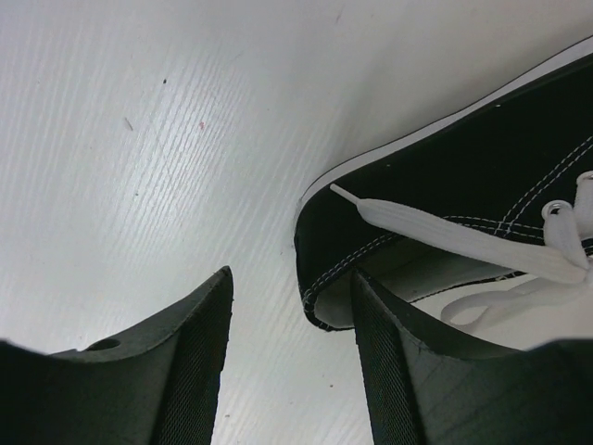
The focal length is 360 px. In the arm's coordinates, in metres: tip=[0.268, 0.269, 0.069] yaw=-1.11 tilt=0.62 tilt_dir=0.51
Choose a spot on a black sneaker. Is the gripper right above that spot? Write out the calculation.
Black sneaker: at (464, 185)
Where the gripper would land: (294, 235)
Error right in the image ≈ 0.070 m
Error up in the image ≈ 0.035 m
Image right, in the arm's axes = (cos(yaw), sin(yaw)) = (cos(-1.11), sin(-1.11)) = (0.445, -0.896)
Image up, in the arm's axes = (-sin(yaw), cos(yaw)) = (0.896, 0.445)
Move = error right × image right + error up × image up = 0.070 × (0.445, -0.896) + 0.035 × (0.896, 0.445) = (0.063, -0.047) m
Goal = tip + move = (0.268, 0.269) + (0.063, -0.047) = (0.331, 0.222) m
Length of the move = √(0.063² + (-0.047)²) = 0.079 m
Lined up (within 0.02 m)? 0.079 ≥ 0.02, so no
